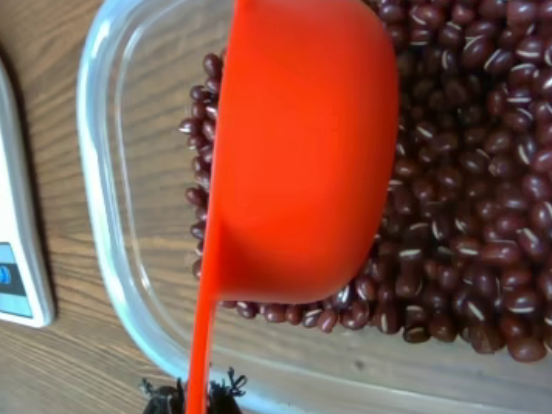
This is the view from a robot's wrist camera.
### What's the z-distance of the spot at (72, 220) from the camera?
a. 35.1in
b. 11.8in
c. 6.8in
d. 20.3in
b

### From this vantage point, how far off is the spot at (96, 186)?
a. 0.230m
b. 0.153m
b

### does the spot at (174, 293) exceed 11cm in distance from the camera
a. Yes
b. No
a

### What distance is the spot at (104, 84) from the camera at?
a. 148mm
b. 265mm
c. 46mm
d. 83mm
a

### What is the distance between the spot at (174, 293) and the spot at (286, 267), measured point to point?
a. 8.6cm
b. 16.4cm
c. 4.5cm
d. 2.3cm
b

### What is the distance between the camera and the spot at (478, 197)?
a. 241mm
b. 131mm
b

